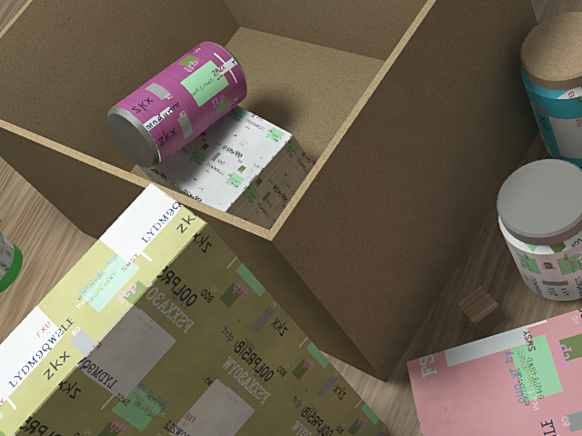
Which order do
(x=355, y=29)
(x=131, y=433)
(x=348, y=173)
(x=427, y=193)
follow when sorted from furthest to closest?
(x=355, y=29) → (x=427, y=193) → (x=348, y=173) → (x=131, y=433)

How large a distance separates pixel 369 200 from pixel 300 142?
0.286m

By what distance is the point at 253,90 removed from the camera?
0.995 meters

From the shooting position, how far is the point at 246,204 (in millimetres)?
843

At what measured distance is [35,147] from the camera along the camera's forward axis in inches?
29.70

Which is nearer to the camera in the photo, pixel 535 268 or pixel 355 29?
pixel 535 268

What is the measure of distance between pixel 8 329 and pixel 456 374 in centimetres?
48.4

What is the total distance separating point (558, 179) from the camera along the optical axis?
26.28 inches

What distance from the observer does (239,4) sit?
3.336 feet

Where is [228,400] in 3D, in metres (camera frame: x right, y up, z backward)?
(-0.038, -0.112, -0.574)

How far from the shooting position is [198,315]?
524 mm

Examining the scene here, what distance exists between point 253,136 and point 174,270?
383mm

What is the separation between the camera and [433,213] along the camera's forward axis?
721 mm

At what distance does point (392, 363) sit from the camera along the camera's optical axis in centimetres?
74.3

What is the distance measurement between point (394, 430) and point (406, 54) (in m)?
0.288

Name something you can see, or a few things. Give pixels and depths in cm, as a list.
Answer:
- box [238, 168]: 84.9 cm

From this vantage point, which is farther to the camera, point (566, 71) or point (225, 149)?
point (225, 149)

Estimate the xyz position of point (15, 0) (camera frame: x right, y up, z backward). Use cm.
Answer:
(-38.5, 30.4, -130.5)
